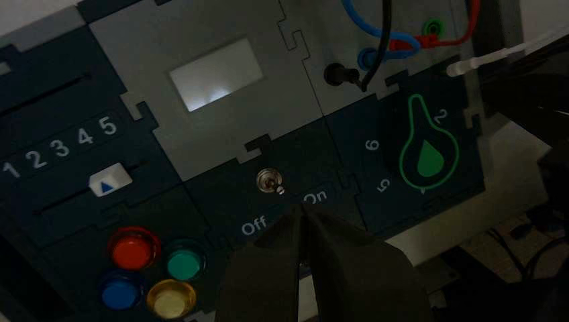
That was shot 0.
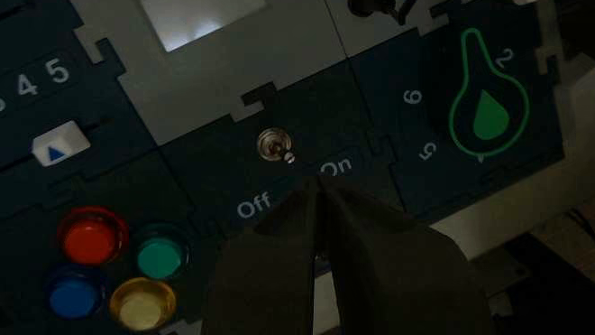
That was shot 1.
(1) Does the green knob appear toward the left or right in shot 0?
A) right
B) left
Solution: A)
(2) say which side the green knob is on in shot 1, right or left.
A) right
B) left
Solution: A)
